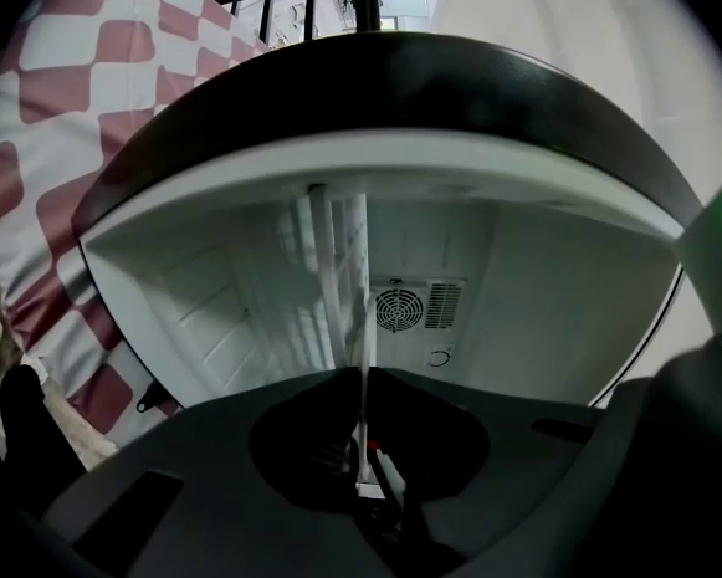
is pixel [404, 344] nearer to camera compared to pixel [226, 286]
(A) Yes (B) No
B
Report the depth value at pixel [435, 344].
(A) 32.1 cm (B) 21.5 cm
A
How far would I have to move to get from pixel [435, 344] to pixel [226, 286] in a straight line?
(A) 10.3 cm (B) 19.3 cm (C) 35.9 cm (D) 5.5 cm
C
